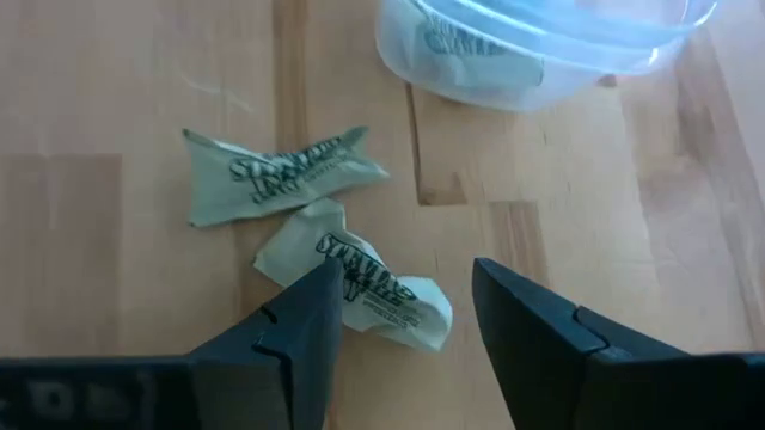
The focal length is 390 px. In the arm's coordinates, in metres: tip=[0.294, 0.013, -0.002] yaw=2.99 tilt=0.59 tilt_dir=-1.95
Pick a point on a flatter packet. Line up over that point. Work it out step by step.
Flatter packet: at (397, 308)
Going straight down, the gripper lands at: (416, 279)
Gap right in the picture ≈ -0.006 m
Gap up in the picture ≈ -0.008 m
Picture right, in the arm's axes = (cos(yaw), sin(yaw)) = (cos(2.99), sin(2.99)) = (-0.989, 0.151)
Picture up, in the arm's axes = (-sin(yaw), cos(yaw)) = (-0.151, -0.989)
Move = gap right × picture right + gap up × picture up = -0.006 × (-0.989, 0.151) + (-0.008) × (-0.151, -0.989) = (0.007, 0.007) m
Target = tip + move = (0.294, 0.013) + (0.007, 0.007) = (0.301, 0.020) m
Length of the move = √(0.007² + 0.007²) = 0.010 m
Lined up before moving (within 0.02 m)? 0.010 < 0.02, so yes
